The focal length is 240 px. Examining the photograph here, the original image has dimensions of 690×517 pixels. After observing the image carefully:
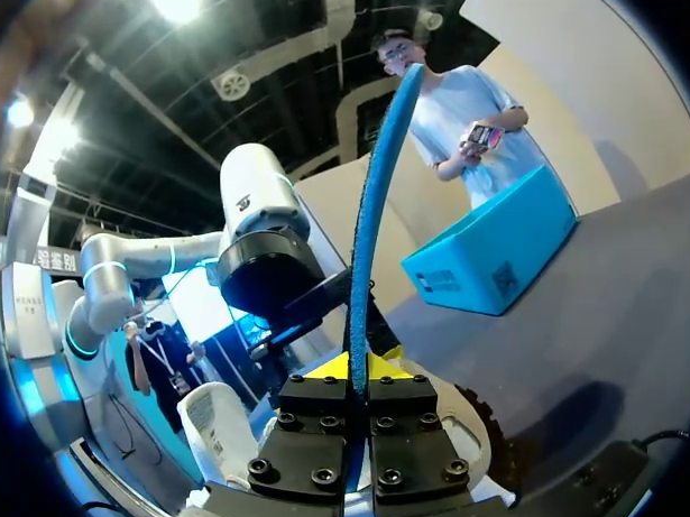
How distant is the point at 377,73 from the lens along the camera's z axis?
3.511 metres

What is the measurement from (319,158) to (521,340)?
5.520 m

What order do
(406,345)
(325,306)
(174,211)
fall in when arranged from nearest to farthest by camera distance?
(325,306) < (406,345) < (174,211)

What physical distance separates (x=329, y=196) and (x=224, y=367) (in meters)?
1.827

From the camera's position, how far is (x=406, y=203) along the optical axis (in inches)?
80.99

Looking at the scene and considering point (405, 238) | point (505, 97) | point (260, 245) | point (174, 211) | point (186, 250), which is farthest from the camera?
point (174, 211)

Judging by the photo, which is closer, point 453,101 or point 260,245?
point 260,245

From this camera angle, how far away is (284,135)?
4102mm

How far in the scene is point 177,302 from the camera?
1552 millimetres

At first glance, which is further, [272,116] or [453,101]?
[272,116]

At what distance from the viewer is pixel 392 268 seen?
6.218ft

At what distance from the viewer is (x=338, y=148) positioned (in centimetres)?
512.7

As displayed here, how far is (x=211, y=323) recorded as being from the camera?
1.606m

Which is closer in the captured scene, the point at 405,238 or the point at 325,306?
the point at 325,306

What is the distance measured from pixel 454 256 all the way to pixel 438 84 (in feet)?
2.866

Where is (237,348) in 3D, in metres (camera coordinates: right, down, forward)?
(-0.978, 0.792, 1.856)

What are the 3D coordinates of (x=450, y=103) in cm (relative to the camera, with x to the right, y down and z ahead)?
(41.8, -64.2, 74.4)

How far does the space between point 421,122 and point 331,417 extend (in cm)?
109.2

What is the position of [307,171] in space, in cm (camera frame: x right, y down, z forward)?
(-87.8, -203.8, 520.4)

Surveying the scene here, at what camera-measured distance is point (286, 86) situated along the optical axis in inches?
123.03

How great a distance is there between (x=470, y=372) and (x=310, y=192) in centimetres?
190.8

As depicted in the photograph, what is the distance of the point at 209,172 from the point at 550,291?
501.6 centimetres

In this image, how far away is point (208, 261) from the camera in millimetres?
629
